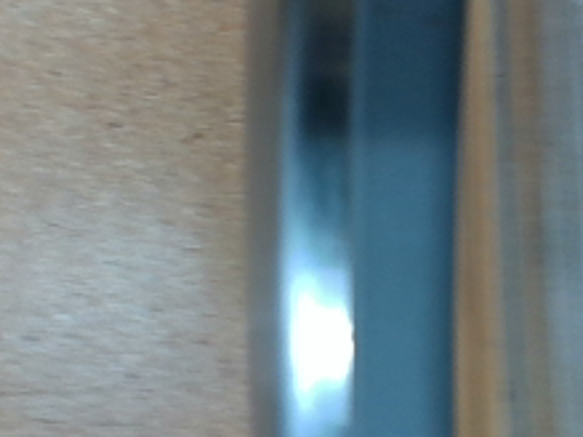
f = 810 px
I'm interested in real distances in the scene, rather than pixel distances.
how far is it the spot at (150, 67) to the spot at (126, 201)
~4.5 centimeters
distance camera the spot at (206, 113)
~27.7 centimeters
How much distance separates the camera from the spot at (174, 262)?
~28.0 centimeters
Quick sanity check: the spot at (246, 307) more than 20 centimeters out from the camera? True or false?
true
